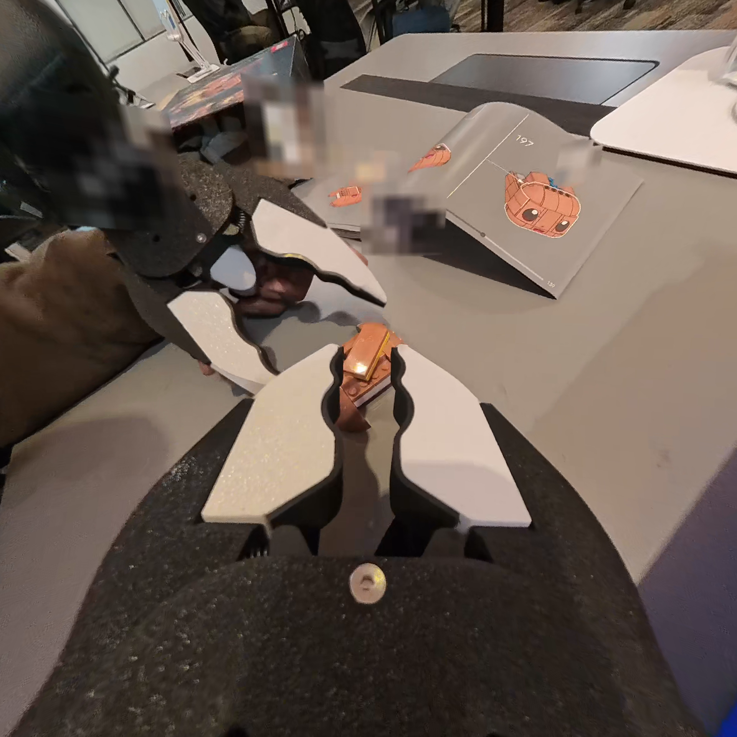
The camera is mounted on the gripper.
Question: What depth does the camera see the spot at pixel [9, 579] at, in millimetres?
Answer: 199 mm.

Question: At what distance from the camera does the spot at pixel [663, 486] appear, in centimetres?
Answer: 13.1 cm.

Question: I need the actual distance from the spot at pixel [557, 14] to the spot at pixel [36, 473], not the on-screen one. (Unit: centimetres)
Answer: 424.7 cm.

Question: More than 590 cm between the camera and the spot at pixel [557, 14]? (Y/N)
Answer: N.

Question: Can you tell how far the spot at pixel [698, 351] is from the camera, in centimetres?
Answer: 15.4 cm.

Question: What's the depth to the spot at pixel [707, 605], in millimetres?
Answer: 110 mm.

